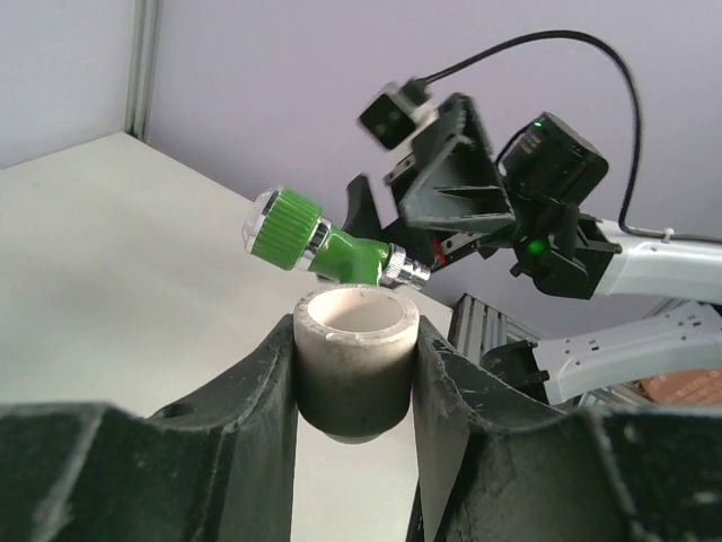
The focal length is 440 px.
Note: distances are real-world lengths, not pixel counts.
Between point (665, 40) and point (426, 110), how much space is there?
0.46m

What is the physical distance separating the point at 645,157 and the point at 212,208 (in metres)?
0.70

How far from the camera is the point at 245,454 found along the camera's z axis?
67 millimetres

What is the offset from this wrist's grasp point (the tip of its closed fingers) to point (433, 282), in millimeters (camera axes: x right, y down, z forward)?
(140, 3, 728)

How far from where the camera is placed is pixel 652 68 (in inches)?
23.68

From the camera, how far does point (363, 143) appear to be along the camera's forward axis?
2.550ft

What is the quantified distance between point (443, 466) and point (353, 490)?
1.460 ft

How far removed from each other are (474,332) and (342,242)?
612 mm

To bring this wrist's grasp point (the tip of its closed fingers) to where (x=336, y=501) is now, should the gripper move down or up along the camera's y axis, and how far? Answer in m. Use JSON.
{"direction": "down", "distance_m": 0.224}

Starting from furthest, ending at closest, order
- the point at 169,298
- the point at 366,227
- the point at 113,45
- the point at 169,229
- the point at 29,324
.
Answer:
the point at 113,45 → the point at 169,229 → the point at 169,298 → the point at 29,324 → the point at 366,227

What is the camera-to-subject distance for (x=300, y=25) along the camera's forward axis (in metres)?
0.71

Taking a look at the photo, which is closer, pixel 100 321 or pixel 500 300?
pixel 100 321

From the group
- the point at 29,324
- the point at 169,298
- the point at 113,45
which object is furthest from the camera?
the point at 113,45

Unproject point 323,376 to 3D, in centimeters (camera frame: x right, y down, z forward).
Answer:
(-1.1, 2.7, 11.5)

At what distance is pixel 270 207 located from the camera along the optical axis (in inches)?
8.12

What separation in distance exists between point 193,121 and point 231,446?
2.951 ft

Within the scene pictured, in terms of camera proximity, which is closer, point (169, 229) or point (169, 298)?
point (169, 298)

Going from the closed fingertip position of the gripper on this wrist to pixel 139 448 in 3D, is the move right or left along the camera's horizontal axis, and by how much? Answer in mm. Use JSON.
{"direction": "left", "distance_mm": 20}

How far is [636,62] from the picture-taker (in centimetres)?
60.3

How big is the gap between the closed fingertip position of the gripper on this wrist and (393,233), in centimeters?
20.2

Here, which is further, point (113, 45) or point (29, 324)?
point (113, 45)

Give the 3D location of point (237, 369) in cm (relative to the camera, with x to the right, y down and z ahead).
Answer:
(-2.8, 2.2, 9.8)

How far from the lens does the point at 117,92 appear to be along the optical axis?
2.602 ft

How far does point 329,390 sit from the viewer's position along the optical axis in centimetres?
11.6

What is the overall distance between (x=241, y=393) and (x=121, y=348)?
0.48 meters

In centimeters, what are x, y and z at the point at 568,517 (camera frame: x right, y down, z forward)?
(1.8, 2.2, 3.9)

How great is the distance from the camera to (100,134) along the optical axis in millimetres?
807
